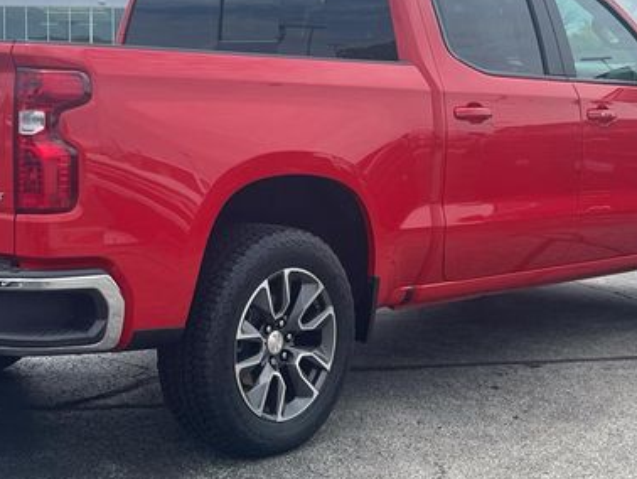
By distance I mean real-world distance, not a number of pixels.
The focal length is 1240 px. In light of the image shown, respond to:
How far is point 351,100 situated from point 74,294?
57.0 inches

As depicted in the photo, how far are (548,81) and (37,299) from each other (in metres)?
2.91

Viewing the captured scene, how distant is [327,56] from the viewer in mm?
5469

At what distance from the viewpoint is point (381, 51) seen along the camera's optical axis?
531 centimetres

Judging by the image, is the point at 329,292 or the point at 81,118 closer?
the point at 81,118

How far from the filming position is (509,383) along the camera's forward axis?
5.94 m

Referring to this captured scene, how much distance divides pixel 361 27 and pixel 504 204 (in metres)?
1.02

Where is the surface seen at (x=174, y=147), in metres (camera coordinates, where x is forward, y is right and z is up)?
(4.11, -0.48, 0.31)

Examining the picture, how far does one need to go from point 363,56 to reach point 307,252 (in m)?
1.10

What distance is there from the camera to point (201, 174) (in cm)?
422

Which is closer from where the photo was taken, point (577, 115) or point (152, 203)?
point (152, 203)

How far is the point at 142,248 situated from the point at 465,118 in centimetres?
182

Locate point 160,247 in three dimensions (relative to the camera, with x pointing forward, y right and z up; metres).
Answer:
(4.11, -0.52, -0.03)

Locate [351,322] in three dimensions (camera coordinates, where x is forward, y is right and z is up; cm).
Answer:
(494, 13, -33)

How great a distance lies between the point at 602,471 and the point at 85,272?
210 cm

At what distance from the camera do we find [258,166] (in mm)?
4433

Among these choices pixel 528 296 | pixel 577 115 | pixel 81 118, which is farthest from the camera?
pixel 528 296

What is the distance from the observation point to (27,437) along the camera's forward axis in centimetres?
493

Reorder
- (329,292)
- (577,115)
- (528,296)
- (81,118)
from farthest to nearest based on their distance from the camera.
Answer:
1. (528,296)
2. (577,115)
3. (329,292)
4. (81,118)

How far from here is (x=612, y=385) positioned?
5.93m

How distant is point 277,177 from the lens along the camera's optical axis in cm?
464

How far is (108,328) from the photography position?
3.96 metres

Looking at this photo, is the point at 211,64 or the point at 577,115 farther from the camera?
the point at 577,115
